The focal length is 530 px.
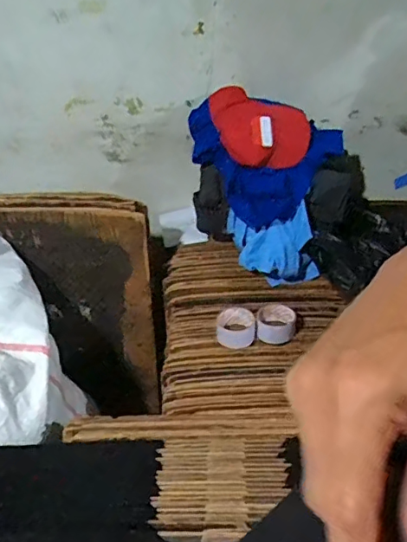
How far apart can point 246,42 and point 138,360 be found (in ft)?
2.822

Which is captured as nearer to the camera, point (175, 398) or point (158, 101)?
point (175, 398)

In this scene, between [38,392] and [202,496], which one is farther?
[38,392]

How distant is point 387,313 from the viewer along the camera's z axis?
0.692ft

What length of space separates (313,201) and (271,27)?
444 millimetres

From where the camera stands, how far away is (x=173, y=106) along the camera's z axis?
1397 mm

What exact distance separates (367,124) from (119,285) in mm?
779

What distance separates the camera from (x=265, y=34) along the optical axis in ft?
4.389

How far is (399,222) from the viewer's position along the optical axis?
4.857 feet

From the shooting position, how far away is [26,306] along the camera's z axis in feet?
3.638

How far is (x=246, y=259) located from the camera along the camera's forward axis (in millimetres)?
1293

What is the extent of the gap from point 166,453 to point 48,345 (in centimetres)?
34.5

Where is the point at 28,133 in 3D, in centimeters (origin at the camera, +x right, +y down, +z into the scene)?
(-47.1, -36.9, 144.6)

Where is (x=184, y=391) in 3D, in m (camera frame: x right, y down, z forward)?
(-0.037, 0.244, 1.064)

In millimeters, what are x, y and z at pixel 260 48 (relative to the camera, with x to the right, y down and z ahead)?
(146, -570, 1364)

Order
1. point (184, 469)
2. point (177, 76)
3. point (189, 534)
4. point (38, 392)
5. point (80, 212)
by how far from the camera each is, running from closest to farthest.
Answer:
point (189, 534) < point (184, 469) < point (38, 392) < point (80, 212) < point (177, 76)

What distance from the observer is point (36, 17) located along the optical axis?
4.193ft

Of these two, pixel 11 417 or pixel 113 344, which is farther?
pixel 113 344

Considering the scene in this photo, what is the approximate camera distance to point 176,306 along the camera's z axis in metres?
1.277

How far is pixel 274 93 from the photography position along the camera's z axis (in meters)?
1.453

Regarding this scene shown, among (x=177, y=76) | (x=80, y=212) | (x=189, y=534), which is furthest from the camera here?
(x=177, y=76)

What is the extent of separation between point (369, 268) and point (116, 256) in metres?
0.620

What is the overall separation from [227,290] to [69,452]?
20.71 inches
